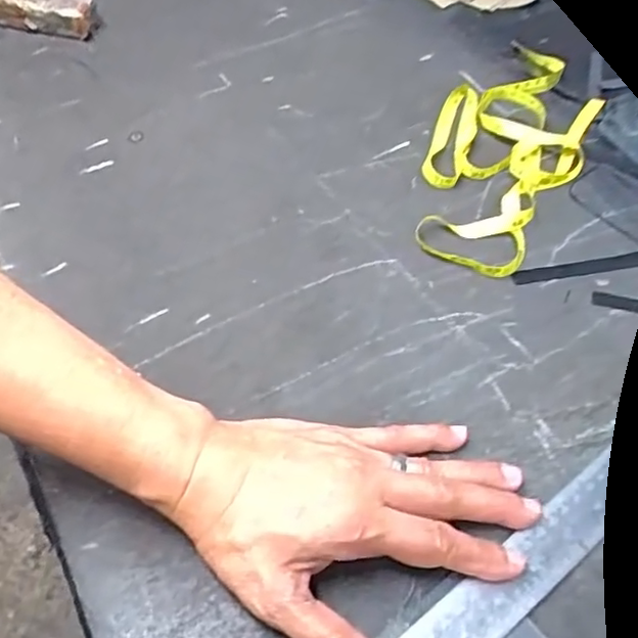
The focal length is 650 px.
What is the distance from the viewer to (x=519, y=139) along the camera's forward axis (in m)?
0.531

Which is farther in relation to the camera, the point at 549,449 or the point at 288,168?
the point at 288,168

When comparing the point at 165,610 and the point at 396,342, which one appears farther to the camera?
the point at 396,342

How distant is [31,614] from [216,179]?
98.6 centimetres

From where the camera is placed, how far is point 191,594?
0.322 meters

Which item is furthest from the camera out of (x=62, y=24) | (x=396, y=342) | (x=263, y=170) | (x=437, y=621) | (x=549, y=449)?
(x=62, y=24)

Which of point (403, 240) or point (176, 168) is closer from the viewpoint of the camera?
point (403, 240)

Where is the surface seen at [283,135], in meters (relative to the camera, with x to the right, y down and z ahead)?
(-0.031, -0.161, 0.572)

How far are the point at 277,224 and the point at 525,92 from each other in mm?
271

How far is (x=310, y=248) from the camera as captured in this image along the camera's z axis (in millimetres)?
479

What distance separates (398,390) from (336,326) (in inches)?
2.51

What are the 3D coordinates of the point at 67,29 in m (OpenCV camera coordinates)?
(-0.257, -0.297, 0.670)

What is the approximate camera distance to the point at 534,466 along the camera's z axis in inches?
14.47

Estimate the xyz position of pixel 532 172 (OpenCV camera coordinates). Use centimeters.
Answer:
(17.0, -11.7, 52.1)

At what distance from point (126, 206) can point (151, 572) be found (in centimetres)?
29.2

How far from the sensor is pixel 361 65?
2.085 feet

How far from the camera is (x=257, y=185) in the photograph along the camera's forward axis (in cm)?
53.1

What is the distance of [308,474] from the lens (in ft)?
1.025

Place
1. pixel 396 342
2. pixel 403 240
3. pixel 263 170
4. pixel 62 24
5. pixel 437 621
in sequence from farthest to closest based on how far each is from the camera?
pixel 62 24
pixel 263 170
pixel 403 240
pixel 396 342
pixel 437 621

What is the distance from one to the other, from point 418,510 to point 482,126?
362mm

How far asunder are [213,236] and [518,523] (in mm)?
293

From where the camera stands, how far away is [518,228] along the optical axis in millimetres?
478

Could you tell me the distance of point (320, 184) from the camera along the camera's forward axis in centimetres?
51.8
